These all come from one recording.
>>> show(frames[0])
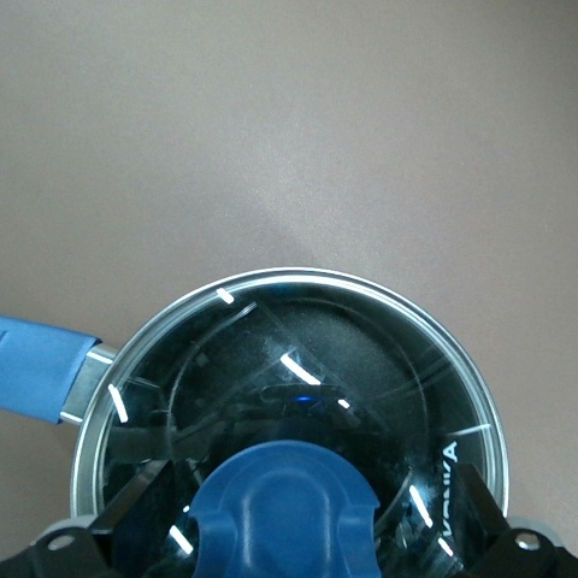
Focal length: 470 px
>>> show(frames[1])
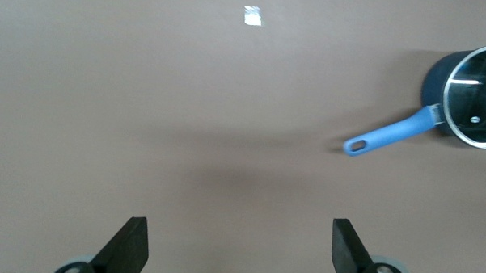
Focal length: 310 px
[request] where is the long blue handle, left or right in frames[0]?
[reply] left
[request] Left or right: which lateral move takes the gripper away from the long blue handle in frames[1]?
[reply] left
